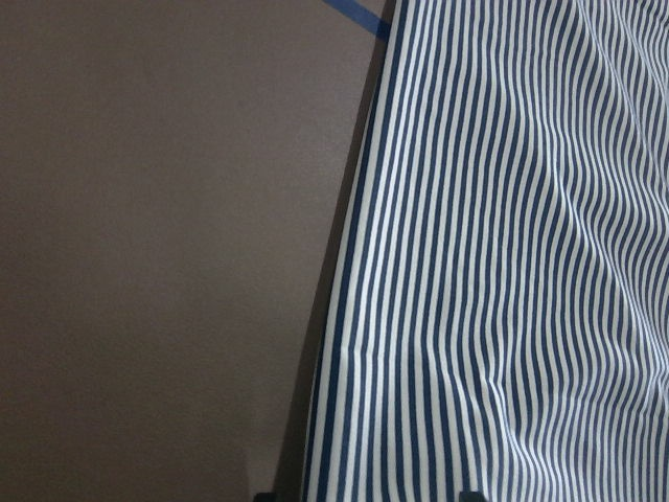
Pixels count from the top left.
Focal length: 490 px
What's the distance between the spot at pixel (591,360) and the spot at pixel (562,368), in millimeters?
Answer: 20 millimeters.
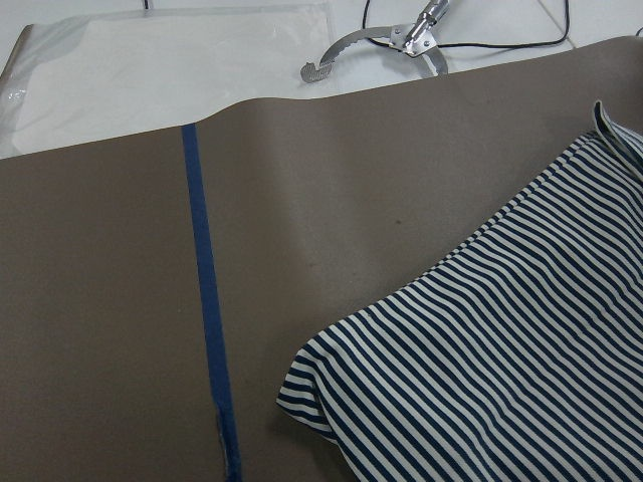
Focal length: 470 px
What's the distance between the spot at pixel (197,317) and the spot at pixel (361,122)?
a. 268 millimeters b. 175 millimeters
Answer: b.
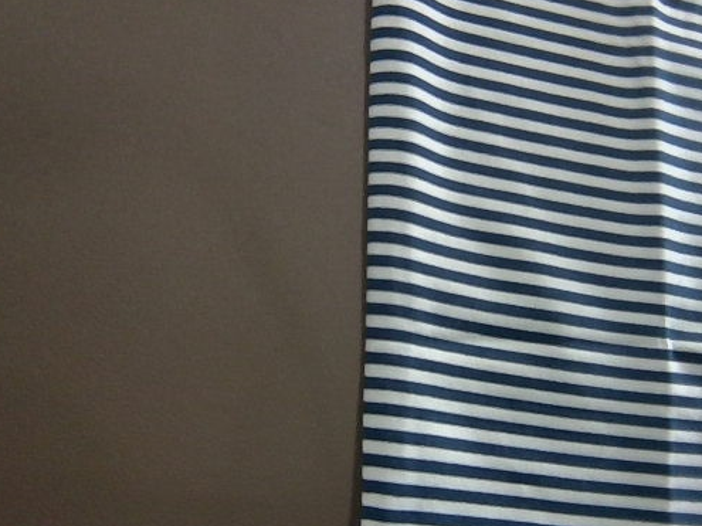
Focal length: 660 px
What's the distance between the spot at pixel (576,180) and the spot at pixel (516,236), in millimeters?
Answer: 26 millimeters.
